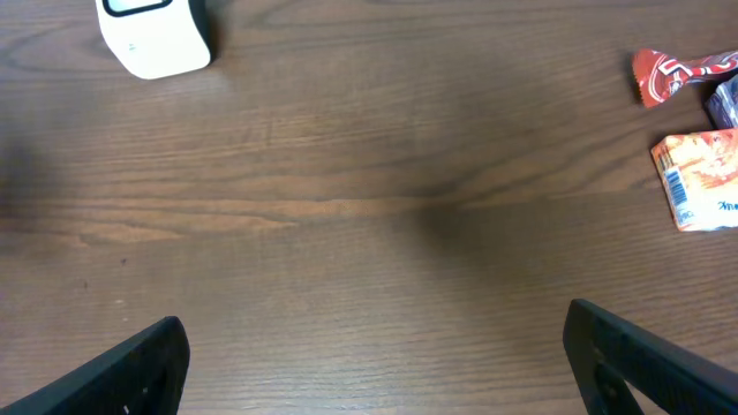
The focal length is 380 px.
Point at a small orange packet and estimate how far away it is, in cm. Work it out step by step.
Position in the image: (695, 157)
Opposite edges: (694, 134), (704, 229)
Apparent size = √((704 − 694)² + (229 − 134)²) = 96 px
Real size ≈ 7.5 cm
Distance = focal length × real size / apparent size = 380 × 7.5 / 96 = 29.7 cm
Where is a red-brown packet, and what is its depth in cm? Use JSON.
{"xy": [662, 73], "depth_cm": 30.4}
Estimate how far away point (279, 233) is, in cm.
32.6
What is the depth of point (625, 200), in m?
0.305
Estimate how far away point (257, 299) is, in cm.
30.8
